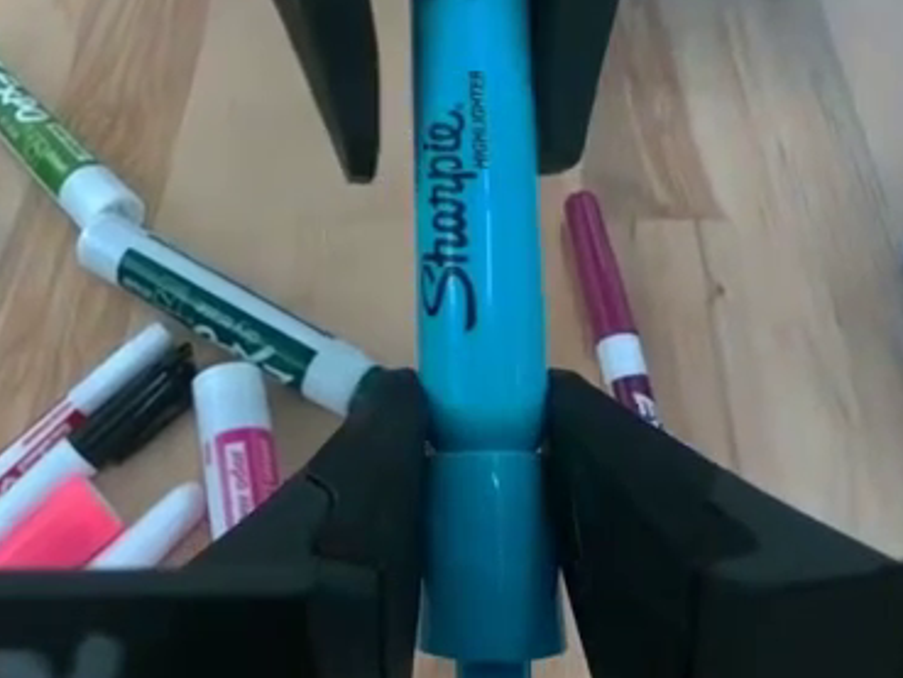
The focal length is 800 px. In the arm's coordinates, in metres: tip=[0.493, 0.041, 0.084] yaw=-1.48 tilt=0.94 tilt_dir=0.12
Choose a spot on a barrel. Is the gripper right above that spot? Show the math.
Barrel: pixel (475, 427)
Spot straight below the gripper: (484, 396)
Gap right in the picture: about -0.002 m
Gap up in the picture: about -0.009 m
Picture right, in the arm's axes = (cos(yaw), sin(yaw)) = (cos(-1.48), sin(-1.48)) = (0.091, -0.996)
Picture up, in the arm's axes = (-sin(yaw), cos(yaw)) = (0.996, 0.091)
Move = gap right * picture right + gap up * picture up = -0.002 * (0.091, -0.996) + (-0.009) * (0.996, 0.091) = (-0.009, 0.001) m
New position = tip + move = (0.493, 0.041) + (-0.009, 0.001) = (0.484, 0.042) m
Distance to move = sqrt((-0.009)^2 + 0.001^2) = 0.009 m
Lined up (within 0.02 m)? 0.009 < 0.02, so yes
